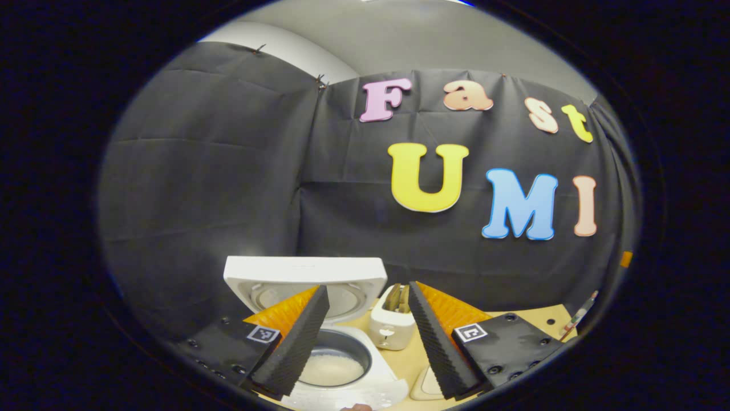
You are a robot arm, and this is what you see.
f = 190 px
The straight-line distance between the surface at (450,309) and the surface at (500,296) is 835mm.
The direct distance between the surface at (279,165) and the surface at (384,298) works out to 856mm.
The distance between the lens and the surface at (282,193) is 905mm.
The surface at (397,121) appears at a camera distance of 807mm.
Of the surface at (450,309) and the surface at (279,165), the camera is closer to the surface at (450,309).
The photo places the surface at (500,296) at a depth of 575mm.
Measured from the camera, the surface at (384,298) is 523mm away.
